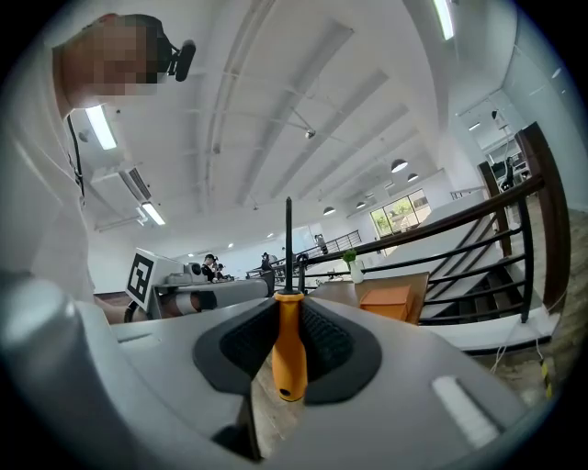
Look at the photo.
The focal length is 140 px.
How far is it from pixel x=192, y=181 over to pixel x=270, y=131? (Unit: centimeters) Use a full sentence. Going straight from pixel x=192, y=181 to pixel x=270, y=131 covers 249.6 centimeters.
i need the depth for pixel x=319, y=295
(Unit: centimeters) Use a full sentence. Pixel x=319, y=295 is at a depth of 126.3 centimeters.
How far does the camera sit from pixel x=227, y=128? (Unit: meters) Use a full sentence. The estimated depth of pixel x=227, y=128 from the camera is 2.410 meters.
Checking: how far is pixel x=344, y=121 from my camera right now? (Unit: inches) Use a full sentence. Pixel x=344, y=121 appears at a camera distance of 123.4 inches.
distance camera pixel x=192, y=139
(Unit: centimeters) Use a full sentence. The distance between the lens and pixel x=192, y=139 is 215.7 centimeters.
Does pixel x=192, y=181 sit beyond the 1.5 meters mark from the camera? Yep
